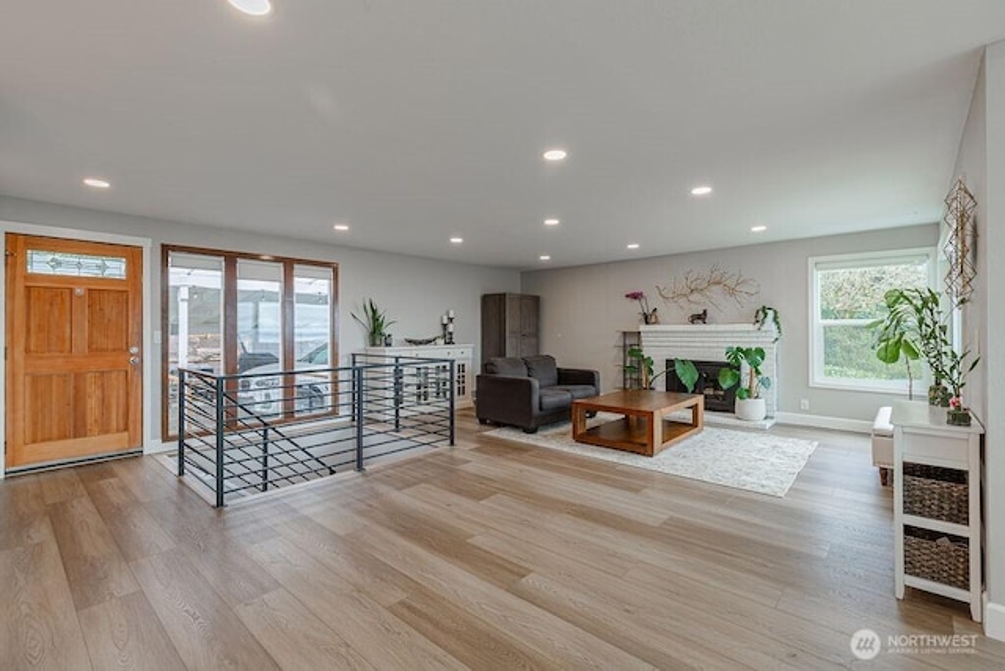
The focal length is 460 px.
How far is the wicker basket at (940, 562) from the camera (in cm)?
212.1
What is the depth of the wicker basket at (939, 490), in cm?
215.0
